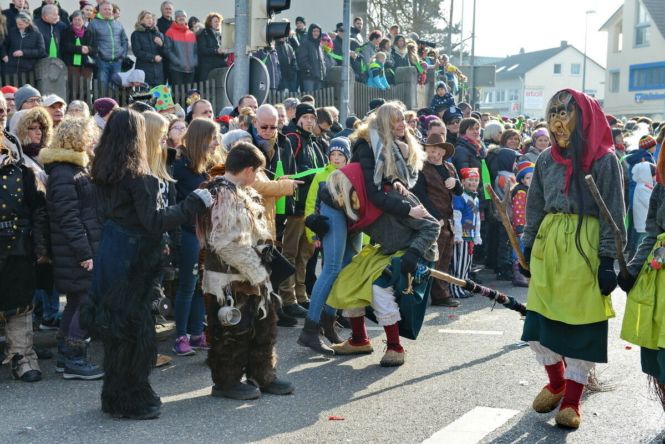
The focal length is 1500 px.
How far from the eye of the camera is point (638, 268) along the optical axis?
340 inches

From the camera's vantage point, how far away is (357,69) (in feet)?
122

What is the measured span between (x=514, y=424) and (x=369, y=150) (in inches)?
133

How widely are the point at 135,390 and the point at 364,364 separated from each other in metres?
3.06

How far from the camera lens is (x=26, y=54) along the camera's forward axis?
21.3 m

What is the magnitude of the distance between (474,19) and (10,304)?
65.5 meters

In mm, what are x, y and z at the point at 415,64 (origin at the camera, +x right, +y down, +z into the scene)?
(2351, -4473, 42766)

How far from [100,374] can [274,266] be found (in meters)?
1.74

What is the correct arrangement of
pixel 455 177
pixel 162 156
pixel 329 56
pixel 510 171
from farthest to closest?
pixel 329 56
pixel 510 171
pixel 455 177
pixel 162 156

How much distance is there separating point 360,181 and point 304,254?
3675mm

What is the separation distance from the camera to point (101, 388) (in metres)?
9.80

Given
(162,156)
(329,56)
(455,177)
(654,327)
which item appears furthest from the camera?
(329,56)

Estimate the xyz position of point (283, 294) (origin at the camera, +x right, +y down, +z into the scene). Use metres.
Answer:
(-0.49, 0.71, 14.79)

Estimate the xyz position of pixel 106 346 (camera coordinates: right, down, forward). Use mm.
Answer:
(-1367, 751, 9105)

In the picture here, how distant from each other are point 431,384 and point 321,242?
2545mm

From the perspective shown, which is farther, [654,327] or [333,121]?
[333,121]

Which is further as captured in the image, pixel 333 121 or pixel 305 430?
pixel 333 121

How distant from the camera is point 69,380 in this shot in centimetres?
1077

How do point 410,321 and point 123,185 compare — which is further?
point 410,321

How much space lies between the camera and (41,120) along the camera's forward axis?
40.4 feet

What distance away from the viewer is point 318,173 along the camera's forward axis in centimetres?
1406

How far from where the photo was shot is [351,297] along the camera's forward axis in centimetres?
1178

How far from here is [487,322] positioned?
48.6ft
